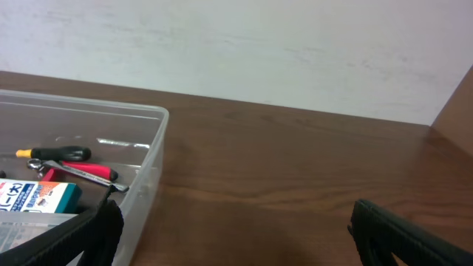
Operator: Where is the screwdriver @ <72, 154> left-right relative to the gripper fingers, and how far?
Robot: 0.220 m to the left, roughly.
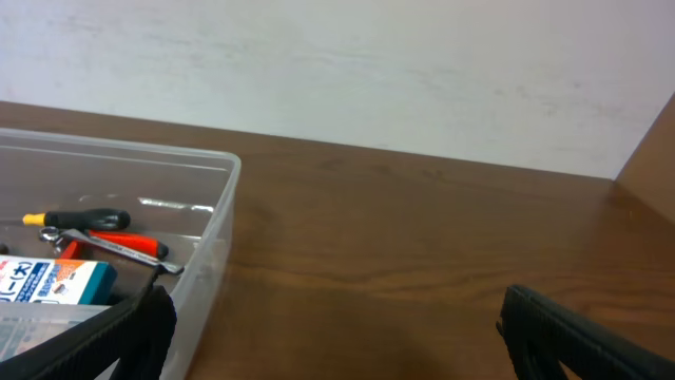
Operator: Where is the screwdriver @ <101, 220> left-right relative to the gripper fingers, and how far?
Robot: 0.222 m to the left, roughly.
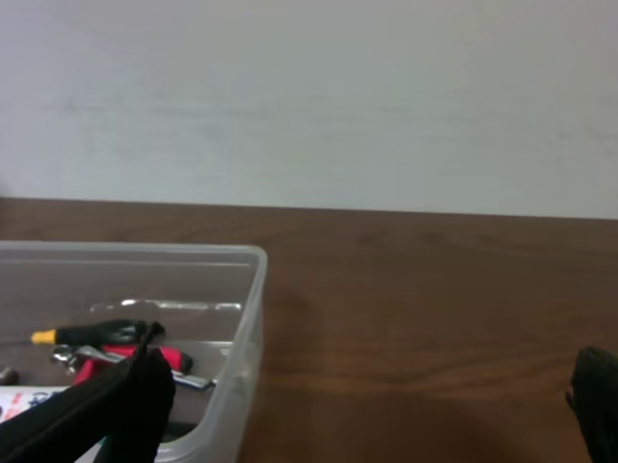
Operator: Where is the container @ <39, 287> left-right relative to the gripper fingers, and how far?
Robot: 0.280 m to the left, roughly.
